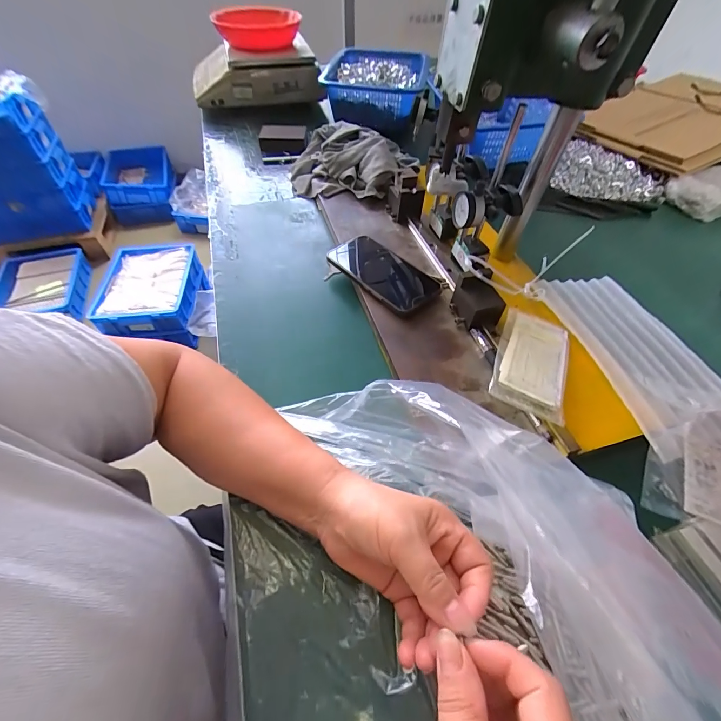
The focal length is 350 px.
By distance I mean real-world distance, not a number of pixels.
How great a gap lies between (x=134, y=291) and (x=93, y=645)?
5.002ft

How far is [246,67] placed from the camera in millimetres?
827

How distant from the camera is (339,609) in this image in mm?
267

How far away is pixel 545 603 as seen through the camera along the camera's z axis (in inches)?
10.77

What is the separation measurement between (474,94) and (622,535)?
383 millimetres

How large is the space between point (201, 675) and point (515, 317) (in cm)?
44.0

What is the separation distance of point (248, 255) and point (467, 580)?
1.667 feet

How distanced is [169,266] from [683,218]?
1.553 meters

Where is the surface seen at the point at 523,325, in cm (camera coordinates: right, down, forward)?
(19.6, -4.2, 42.1)

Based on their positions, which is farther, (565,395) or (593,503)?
(565,395)

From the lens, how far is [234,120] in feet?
2.954

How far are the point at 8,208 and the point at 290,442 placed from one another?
2209 mm

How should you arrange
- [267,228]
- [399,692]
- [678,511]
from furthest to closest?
[267,228] > [678,511] > [399,692]

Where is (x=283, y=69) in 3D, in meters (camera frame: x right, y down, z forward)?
(-0.187, -0.707, 0.852)

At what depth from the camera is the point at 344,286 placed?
512 mm

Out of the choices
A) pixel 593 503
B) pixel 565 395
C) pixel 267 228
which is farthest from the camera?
pixel 267 228

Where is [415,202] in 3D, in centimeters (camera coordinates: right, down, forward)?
(8.7, -24.8, 55.1)

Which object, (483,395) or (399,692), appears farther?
(483,395)

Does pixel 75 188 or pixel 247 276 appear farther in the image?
pixel 75 188

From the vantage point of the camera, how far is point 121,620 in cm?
17.7

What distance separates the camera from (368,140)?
631 millimetres

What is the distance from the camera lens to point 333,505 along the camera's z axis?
25.1 cm

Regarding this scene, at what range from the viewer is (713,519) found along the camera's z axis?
286 mm
